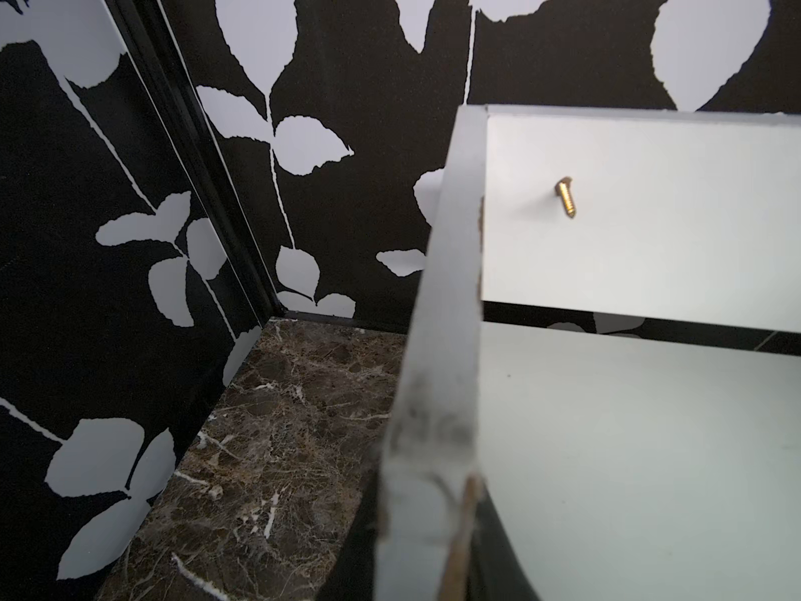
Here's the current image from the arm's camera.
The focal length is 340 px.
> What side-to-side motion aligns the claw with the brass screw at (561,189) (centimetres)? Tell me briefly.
For the brass screw at (561,189): 5.0cm right.
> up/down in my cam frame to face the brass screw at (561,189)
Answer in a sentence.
Head up to aim at the brass screw at (561,189).
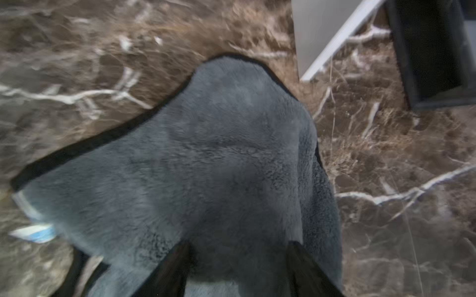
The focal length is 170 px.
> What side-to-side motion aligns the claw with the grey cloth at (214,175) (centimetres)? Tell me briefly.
For the grey cloth at (214,175): 2.1cm left.
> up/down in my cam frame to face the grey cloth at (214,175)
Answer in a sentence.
Head up to aim at the grey cloth at (214,175).
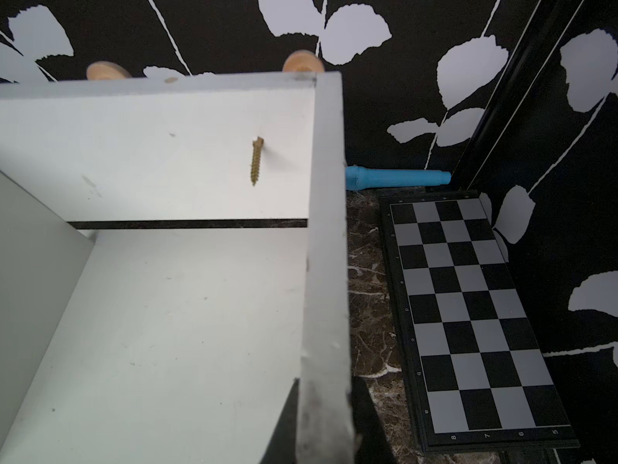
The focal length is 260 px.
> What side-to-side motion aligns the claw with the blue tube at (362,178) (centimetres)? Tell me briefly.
For the blue tube at (362,178): 6.7cm right.
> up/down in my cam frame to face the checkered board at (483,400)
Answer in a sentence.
Head down to aim at the checkered board at (483,400).
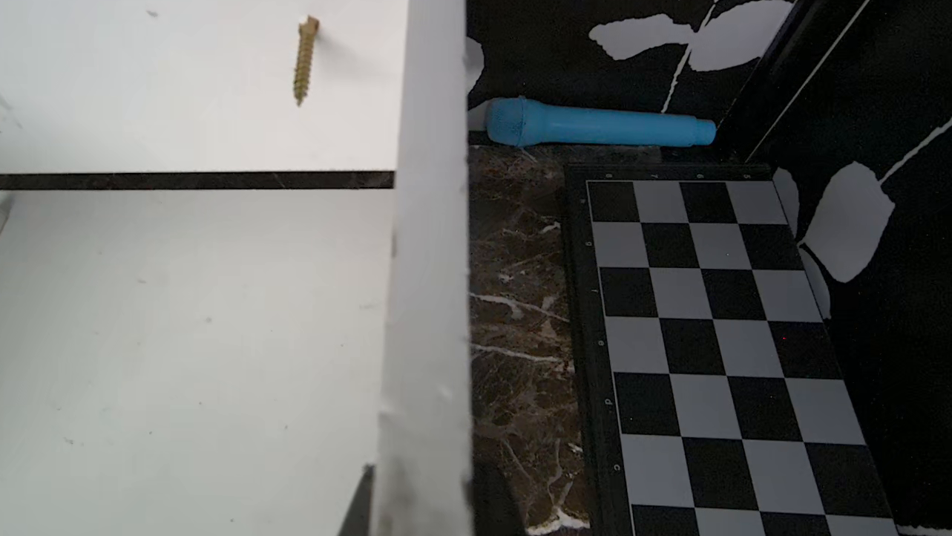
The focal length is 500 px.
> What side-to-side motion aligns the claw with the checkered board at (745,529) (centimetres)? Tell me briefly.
For the checkered board at (745,529): 19.6cm right.
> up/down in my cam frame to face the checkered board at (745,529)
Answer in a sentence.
Head down to aim at the checkered board at (745,529).
